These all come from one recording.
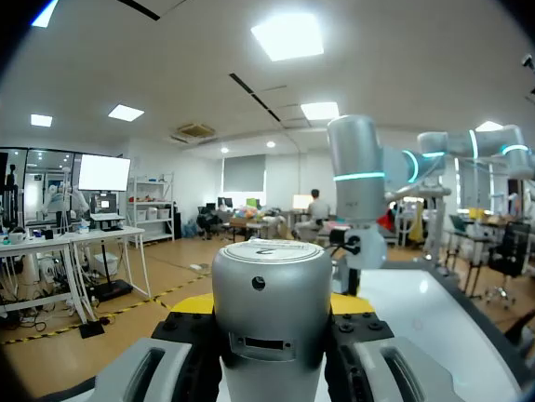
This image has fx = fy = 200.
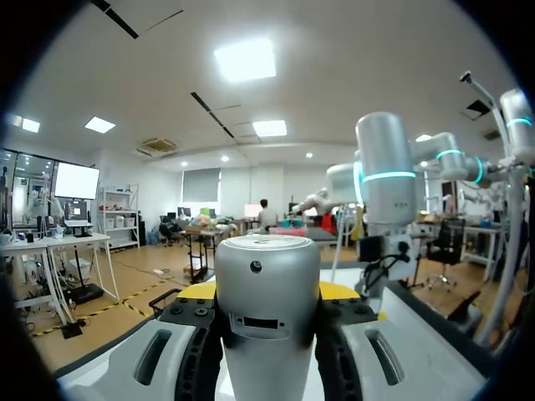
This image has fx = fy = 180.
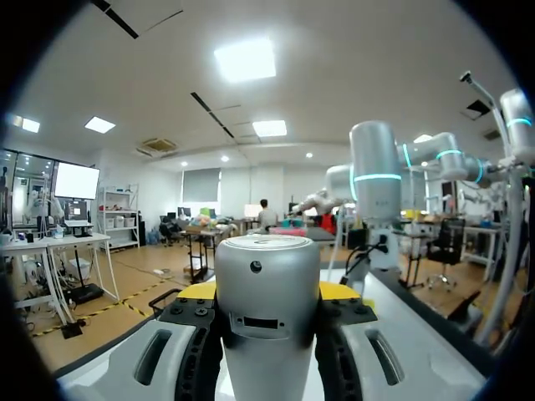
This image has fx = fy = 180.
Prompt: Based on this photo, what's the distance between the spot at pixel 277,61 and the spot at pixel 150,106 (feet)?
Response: 6.6 feet

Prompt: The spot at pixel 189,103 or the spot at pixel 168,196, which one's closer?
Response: The spot at pixel 189,103

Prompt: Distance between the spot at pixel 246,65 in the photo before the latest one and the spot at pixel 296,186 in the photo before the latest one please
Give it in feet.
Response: 13.0 feet

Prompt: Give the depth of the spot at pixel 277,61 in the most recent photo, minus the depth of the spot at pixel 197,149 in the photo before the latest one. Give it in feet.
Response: -8.7 feet

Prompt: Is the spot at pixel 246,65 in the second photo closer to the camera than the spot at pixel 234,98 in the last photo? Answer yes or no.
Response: Yes

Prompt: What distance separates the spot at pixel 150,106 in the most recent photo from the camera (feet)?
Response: 6.4 feet

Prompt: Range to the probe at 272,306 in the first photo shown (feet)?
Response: 0.2 feet

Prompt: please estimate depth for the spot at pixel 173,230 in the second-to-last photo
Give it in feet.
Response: 15.2 feet

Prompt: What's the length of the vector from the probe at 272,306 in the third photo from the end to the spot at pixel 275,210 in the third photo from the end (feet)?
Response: 17.1 feet

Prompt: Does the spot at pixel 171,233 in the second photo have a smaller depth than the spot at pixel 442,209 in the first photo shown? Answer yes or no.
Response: No

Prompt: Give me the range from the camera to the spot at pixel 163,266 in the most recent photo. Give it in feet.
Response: 8.6 feet

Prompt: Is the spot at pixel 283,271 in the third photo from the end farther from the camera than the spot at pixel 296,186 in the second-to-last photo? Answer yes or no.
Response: No

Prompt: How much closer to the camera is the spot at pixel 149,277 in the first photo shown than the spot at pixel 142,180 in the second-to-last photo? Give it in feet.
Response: 6.6 feet

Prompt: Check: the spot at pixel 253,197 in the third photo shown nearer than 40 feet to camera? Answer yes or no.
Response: Yes

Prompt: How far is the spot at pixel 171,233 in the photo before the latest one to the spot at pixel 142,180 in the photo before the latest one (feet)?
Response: 6.1 feet

